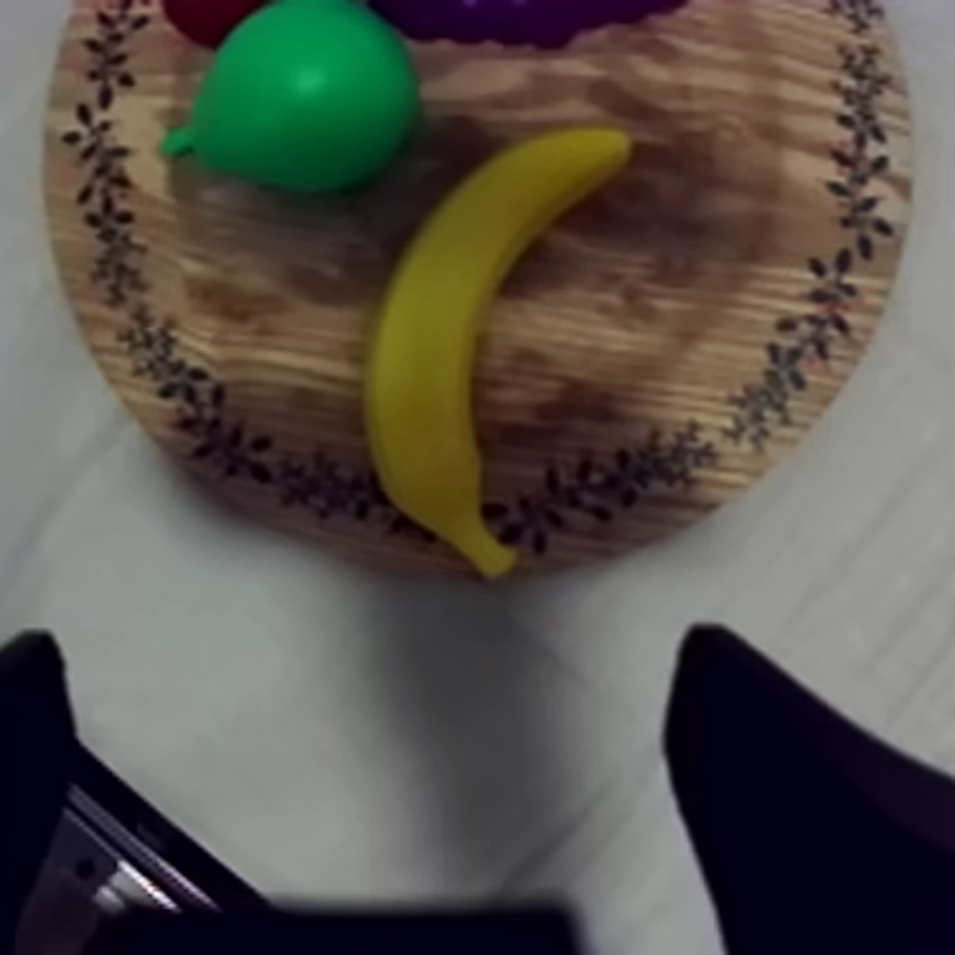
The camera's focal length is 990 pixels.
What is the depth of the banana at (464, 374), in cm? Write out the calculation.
Actual size ≈ 12.3 cm
Opposite edges: (422, 524), (530, 140)
Apparent size = √((530 − 422)² + (524 − 140)²) = 399 px
Depth = focal length × actual size ÷ apparent size = 990 × 12.3 ÷ 399 = 30.5 cm
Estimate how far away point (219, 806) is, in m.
0.360
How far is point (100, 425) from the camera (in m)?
0.345
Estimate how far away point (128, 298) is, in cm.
32.9
